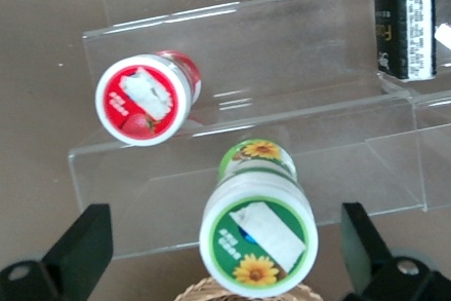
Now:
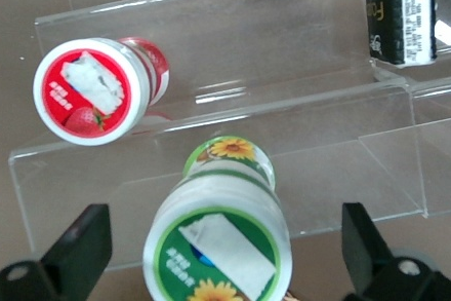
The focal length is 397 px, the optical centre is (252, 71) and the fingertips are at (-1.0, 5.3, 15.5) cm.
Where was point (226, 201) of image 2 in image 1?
[267, 192]
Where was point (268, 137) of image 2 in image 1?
[290, 140]
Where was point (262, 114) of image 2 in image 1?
[286, 121]
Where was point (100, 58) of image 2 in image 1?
[153, 72]
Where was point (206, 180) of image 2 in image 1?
[248, 175]
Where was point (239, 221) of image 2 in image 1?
[277, 208]
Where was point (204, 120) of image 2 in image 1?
[235, 125]
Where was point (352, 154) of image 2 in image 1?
[362, 155]
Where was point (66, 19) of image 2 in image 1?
[110, 33]
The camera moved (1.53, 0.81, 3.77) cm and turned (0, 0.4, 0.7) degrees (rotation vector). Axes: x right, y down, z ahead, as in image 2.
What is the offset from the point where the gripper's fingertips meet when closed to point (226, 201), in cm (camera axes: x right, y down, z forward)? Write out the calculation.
Same point in image 1: (267, 192)
Lens distortion: small
Without the rotation = (267, 192) rotated by (0, -0.4, -0.7) degrees = (266, 192)
Shift in x = 266 − 226 = 40 px
Pixels from centre = 266 − 252 = 14 px
Depth = (focal length × move right − pixels from centre × move ahead) ÷ shift = (397 × 1.53 − 14 × 3.77) ÷ 40 = (607.41 − 52.78) ÷ 40 = 554.63 ÷ 40 = 13.9 cm
Right of the camera = (x − centre x) × depth ÷ focal length = (226 − 252) × 13.9 ÷ 397 = -0.9 cm
Down from the camera = (y − centre y) × depth ÷ focal length = (201 − 71) × 13.9 ÷ 397 = 4.6 cm
From the fingertips = (right, down, depth) − fingertips = (-0.9, 4.6, 13.9) − (-1.0, 5.3, 15.5) = (0.1, -0.7, -1.6) cm
Between the fingers? yes
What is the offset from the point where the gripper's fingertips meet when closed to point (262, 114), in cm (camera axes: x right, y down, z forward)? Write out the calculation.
Same point in image 1: (286, 121)
Lens distortion: small
Without the rotation = (286, 121) rotated by (0, -0.4, -0.7) degrees = (284, 121)
Shift in x = 284 − 262 = 22 px
Pixels from centre = 284 − 252 = 32 px
Depth = (focal length × move right − pixels from centre × move ahead) ÷ shift = (397 × 1.53 − 32 × 3.77) ÷ 22 = (607.41 − 120.64) ÷ 22 = 486.77 ÷ 22 = 22.1 cm
Right of the camera = (x − centre x) × depth ÷ focal length = (262 − 252) × 22.1 ÷ 397 = 0.6 cm
Down from the camera = (y − centre y) × depth ÷ focal length = (114 − 71) × 22.1 ÷ 397 = 2.4 cm
From the fingertips = (right, down, depth) − fingertips = (0.6, 2.4, 22.1) − (-1.0, 5.3, 15.5) = (1.6, -2.9, 6.6) cm
Between the fingers? no
